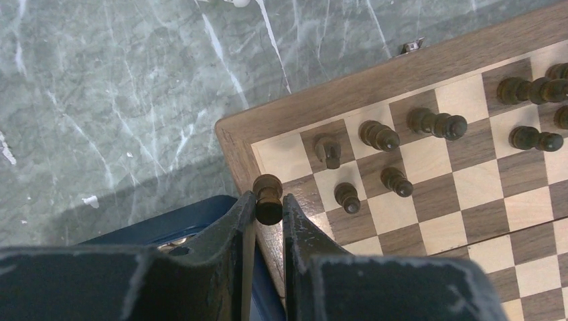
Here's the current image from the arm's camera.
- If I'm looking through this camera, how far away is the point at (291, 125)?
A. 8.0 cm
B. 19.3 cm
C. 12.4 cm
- B.
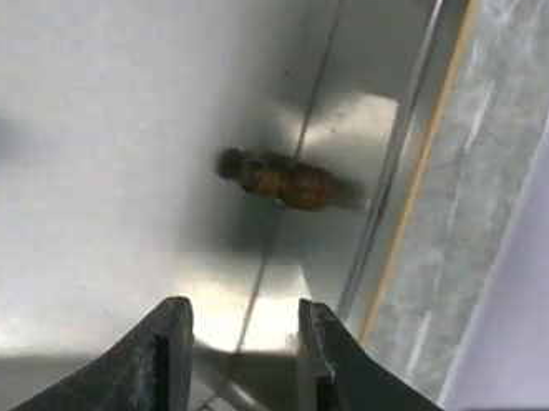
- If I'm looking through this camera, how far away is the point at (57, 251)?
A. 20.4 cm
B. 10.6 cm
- A.
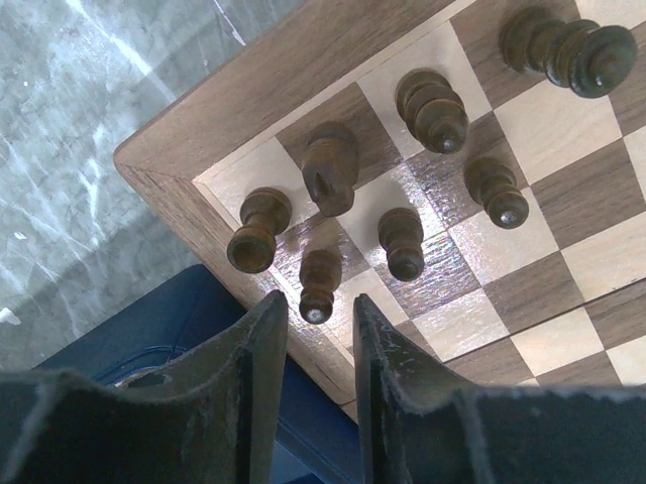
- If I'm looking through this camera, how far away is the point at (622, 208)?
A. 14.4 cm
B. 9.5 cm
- A.
